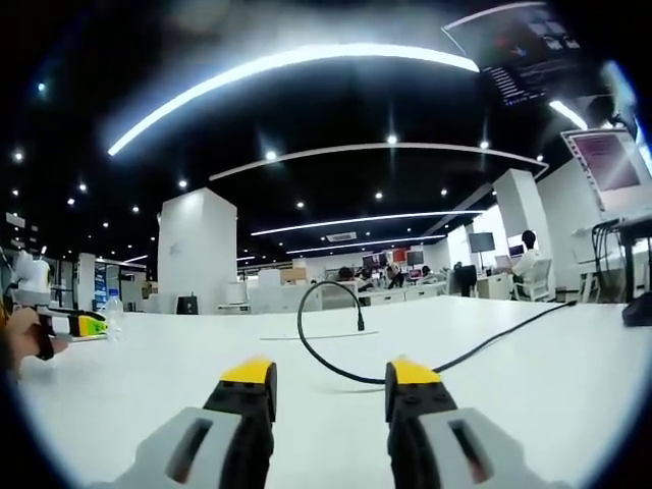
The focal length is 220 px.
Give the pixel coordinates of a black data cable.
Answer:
[308,351]

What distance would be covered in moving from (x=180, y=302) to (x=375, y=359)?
2750 millimetres

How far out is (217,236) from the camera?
299.5 centimetres

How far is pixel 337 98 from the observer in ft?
6.333

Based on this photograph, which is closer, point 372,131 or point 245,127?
point 245,127

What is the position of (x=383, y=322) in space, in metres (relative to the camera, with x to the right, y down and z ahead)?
(0.157, 0.188, 0.593)

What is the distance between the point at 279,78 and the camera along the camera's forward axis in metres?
1.570

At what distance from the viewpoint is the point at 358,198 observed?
4429mm

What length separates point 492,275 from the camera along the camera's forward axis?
2196 millimetres

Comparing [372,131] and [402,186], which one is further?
[402,186]

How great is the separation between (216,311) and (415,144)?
362.2 cm

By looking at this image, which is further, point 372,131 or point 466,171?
point 466,171

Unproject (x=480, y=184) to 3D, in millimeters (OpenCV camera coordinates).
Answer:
(3337, -1617, 3708)

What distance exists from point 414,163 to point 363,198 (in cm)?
143.8

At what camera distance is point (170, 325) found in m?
0.699

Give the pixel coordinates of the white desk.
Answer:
[530,386]

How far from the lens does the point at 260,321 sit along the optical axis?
2.756 ft

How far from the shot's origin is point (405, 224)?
16.798 feet

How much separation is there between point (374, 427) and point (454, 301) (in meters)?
0.804
